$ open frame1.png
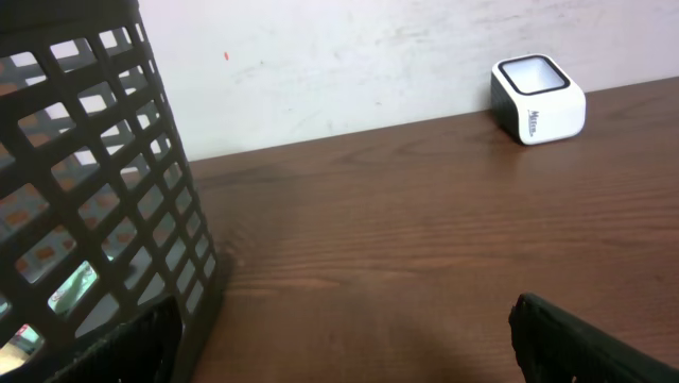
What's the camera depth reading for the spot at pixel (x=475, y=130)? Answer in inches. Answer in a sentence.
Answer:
Its depth is about 20.9 in.
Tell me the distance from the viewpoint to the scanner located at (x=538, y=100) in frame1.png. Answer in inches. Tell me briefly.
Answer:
17.3 in from the camera.
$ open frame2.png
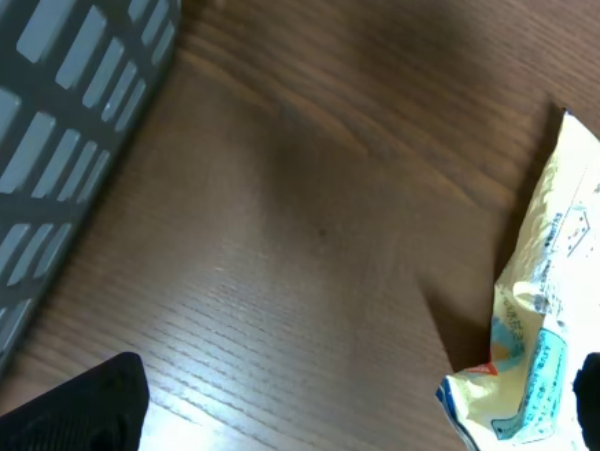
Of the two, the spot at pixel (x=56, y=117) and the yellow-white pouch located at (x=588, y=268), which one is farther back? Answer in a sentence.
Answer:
The yellow-white pouch located at (x=588, y=268) is the more distant one.
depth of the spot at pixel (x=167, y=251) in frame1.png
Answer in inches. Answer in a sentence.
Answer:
It's 9.4 in away.
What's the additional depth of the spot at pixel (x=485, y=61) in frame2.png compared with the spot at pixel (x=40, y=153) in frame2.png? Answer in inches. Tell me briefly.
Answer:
Just about 4.8 in.
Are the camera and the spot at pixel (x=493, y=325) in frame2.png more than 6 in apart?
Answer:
Yes.
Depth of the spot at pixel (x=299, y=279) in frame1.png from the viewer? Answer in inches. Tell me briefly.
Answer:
13.3 in from the camera.
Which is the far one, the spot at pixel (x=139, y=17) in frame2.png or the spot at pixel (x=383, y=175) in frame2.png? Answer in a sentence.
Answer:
I think the spot at pixel (x=383, y=175) in frame2.png.
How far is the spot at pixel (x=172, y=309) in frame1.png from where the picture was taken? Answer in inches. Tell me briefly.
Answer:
3.7 in or so.
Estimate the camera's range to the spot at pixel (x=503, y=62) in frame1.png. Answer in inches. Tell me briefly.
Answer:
Estimated at 19.6 in.
